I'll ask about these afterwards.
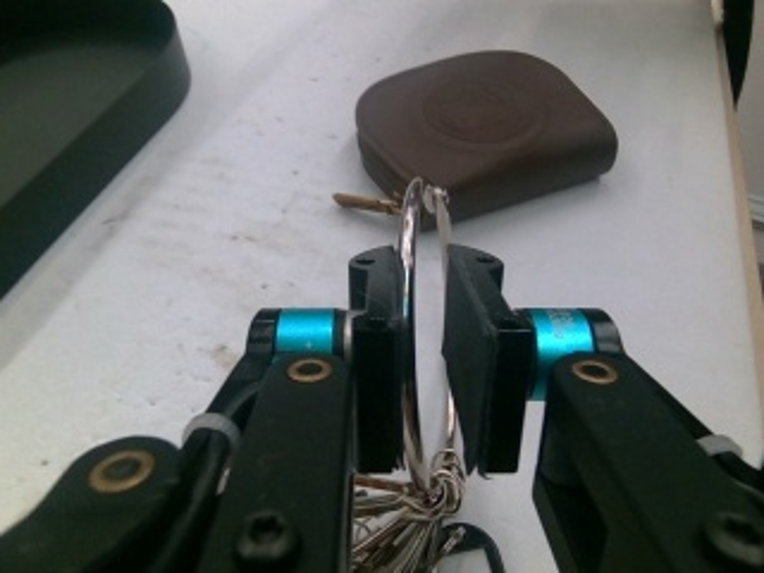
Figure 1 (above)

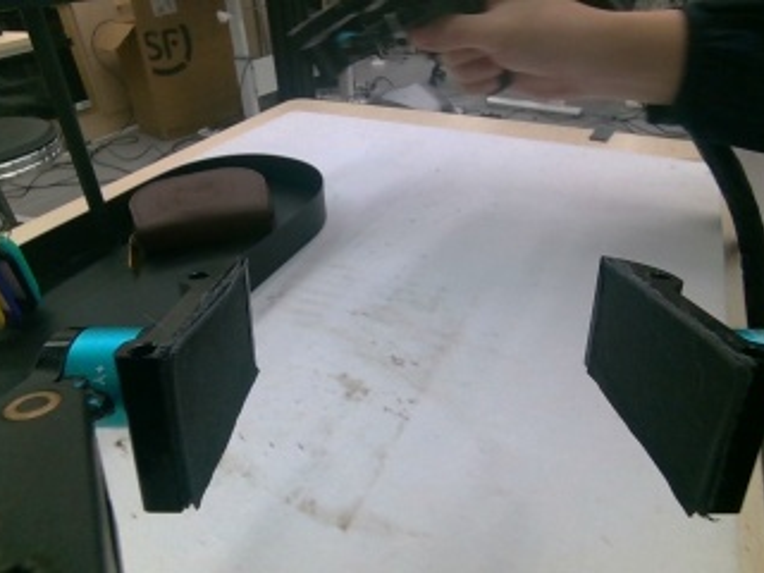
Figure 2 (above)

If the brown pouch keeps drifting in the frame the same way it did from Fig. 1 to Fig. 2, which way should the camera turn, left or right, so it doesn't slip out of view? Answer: Left
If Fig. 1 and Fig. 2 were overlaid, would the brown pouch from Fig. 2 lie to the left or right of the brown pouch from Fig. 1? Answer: Left
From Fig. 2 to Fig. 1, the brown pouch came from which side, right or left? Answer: Left
